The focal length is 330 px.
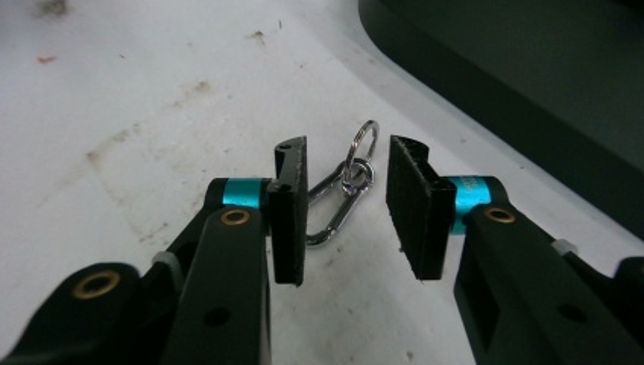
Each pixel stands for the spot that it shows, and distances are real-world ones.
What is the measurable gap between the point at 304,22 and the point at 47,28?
6.94 inches

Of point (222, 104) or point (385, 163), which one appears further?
point (222, 104)

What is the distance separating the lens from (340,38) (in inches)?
7.93

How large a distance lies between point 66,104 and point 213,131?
0.09 m

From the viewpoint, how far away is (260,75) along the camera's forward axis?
7.53 inches

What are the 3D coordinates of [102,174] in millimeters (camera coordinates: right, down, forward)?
(-112, -4, 167)

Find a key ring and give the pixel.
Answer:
[363,140]

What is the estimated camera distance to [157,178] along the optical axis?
0.16 meters

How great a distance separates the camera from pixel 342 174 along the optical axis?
158 millimetres

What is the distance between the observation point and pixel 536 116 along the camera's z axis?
0.14m

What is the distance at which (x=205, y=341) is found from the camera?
0.05 m

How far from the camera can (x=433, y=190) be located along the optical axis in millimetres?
79

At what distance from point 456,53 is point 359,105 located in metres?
0.05

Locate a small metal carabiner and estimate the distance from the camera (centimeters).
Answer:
[334,209], 15.2 centimeters

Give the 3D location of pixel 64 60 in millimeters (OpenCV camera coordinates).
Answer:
(-163, -78, 208)

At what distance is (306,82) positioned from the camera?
18.6 centimetres

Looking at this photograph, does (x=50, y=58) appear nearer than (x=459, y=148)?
No

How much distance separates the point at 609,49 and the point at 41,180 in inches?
12.29
